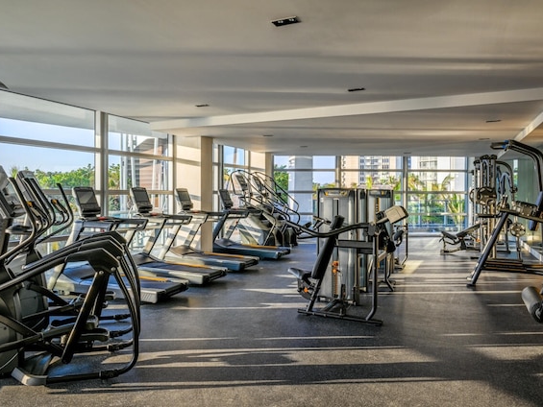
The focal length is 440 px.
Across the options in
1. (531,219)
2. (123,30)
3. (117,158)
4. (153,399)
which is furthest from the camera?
(117,158)

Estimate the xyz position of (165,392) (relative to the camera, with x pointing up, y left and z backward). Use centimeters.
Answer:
(-124, 69, -287)

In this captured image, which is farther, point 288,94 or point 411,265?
point 411,265

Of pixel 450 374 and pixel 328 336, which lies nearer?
pixel 450 374

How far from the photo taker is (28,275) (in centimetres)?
281

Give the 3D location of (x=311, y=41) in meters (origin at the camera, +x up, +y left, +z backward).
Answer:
(1.39, -0.35, -3.79)

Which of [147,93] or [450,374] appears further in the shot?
[147,93]

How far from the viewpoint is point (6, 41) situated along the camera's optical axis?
380 cm

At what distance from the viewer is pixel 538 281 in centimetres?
661

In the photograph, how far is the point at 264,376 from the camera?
10.2 ft

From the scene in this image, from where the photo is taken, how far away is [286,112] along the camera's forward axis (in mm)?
6976

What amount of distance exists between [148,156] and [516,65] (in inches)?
254

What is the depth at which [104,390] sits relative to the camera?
2.88 meters

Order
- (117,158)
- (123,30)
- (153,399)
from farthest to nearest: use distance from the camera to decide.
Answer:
(117,158), (123,30), (153,399)

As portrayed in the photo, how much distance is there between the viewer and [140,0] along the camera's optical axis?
9.77 ft

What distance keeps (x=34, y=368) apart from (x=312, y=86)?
161 inches

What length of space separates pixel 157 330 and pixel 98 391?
1.26 m

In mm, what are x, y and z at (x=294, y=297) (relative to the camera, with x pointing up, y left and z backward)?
(-1175, -289, -5516)

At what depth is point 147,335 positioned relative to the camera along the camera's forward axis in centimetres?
399

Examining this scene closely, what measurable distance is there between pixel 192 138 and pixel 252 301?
4.99m

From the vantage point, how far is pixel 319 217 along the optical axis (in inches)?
211

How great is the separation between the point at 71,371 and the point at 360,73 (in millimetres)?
3925

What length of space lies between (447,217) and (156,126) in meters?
10.1
